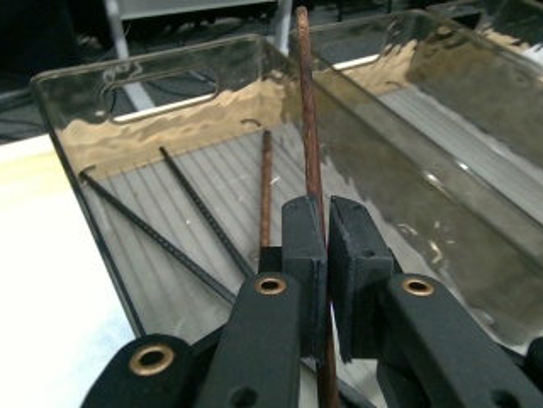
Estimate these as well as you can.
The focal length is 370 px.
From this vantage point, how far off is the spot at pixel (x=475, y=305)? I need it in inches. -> It's about 8.3 inches away.
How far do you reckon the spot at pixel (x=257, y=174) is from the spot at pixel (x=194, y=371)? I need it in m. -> About 0.231 meters apart.
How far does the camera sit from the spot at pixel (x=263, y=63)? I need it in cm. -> Estimated at 28.3 centimeters.
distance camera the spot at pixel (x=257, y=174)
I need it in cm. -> 28.4 centimeters, roughly.
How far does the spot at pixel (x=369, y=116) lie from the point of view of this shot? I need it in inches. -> Around 9.3 inches.
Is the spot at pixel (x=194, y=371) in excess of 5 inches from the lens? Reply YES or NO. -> NO.
